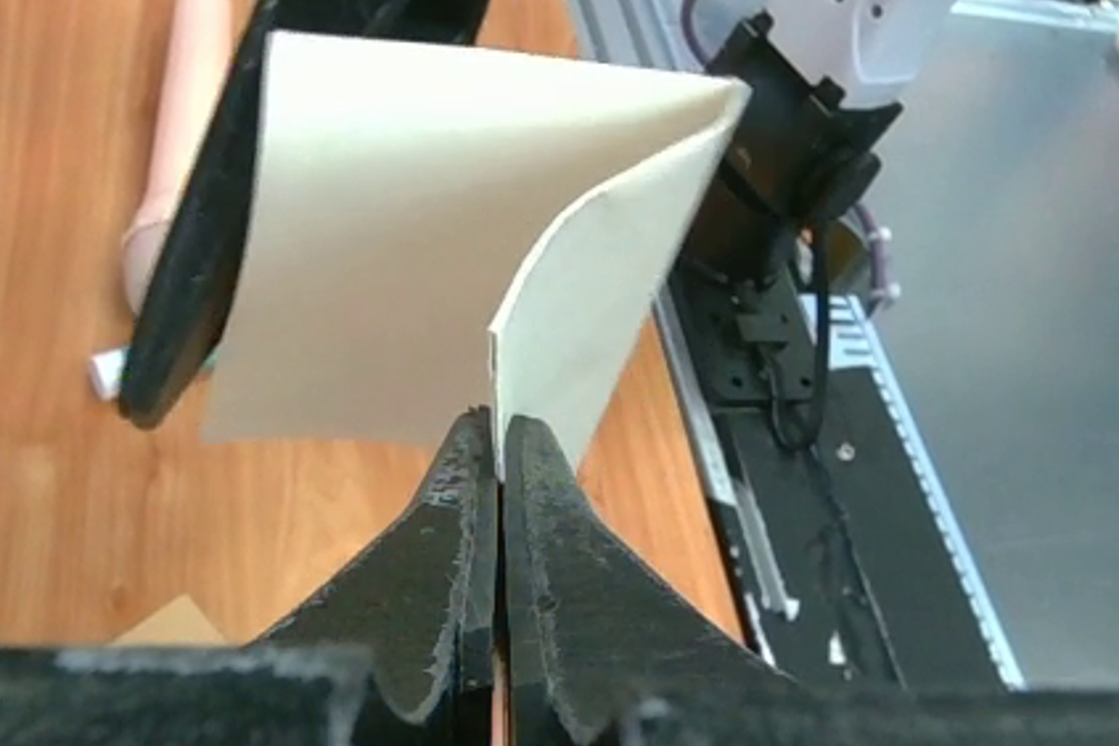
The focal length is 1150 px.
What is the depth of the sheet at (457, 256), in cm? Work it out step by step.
True size ~ 5.6 cm
Edge pixels: (250, 231), (660, 282)
Size in the image = sqrt((660 - 250)**2 + (282 - 231)**2) = 413 px
Distance from the camera = focal length * true size / size in the image = 1150 * 5.6 / 413 = 15.6 cm
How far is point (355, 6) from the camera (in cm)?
14.8
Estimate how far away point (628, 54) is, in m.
0.735
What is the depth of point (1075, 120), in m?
0.832
